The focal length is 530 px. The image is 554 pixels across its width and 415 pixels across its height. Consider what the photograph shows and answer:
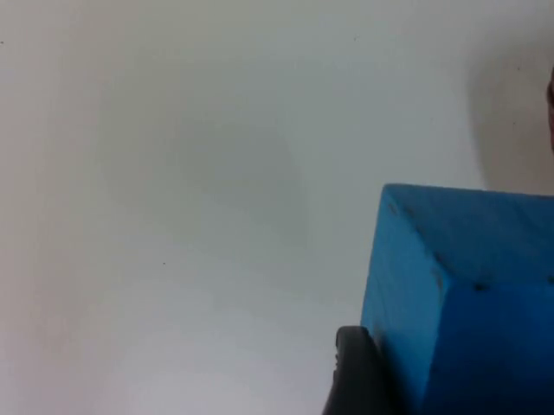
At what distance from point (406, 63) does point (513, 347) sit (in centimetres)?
26.7

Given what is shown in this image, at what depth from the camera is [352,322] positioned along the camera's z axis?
31.4 centimetres

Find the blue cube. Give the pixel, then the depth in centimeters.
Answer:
(463, 295), 7.6 centimeters

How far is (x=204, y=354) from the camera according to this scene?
1.047 feet

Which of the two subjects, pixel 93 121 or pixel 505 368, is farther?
pixel 93 121

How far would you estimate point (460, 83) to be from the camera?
316 mm

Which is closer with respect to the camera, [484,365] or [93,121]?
[484,365]

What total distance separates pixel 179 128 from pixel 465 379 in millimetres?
274

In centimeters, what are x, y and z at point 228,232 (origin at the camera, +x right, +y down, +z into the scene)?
(-3.1, 0.9, 32.2)

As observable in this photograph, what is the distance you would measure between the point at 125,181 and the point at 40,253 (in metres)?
0.069

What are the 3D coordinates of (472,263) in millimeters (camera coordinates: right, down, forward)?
(29, 7, 81)

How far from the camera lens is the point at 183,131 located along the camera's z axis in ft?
1.074

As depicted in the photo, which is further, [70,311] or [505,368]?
[70,311]

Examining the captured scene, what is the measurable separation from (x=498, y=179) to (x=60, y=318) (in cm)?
27.5

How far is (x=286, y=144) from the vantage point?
32.2cm

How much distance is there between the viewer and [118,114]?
0.331 m

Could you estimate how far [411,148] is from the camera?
0.316 meters

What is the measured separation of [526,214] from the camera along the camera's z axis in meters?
0.102
